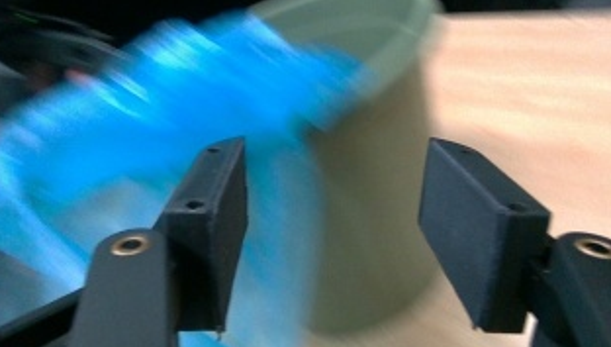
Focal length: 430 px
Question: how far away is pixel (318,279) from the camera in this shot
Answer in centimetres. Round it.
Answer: Close to 28 cm.

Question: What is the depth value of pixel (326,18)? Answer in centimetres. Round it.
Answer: Its depth is about 34 cm.

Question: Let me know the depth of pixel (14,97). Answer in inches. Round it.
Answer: It's 8 in away.

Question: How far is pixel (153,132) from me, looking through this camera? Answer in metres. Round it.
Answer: It's roughly 0.17 m from the lens.

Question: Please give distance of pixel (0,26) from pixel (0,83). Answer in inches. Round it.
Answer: It's about 4 in.

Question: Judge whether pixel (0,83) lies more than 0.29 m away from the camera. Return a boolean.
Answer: false

